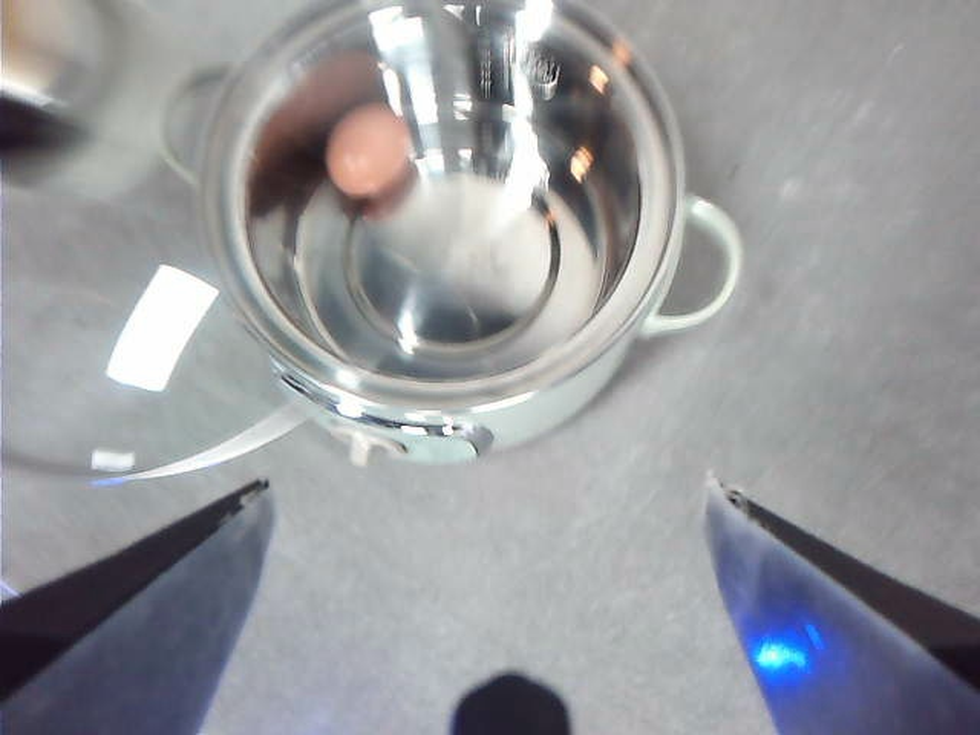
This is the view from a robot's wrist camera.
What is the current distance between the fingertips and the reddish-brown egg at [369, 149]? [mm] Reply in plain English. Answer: Measured at the fingertips, my distance to the reddish-brown egg at [369, 149] is 313 millimetres.
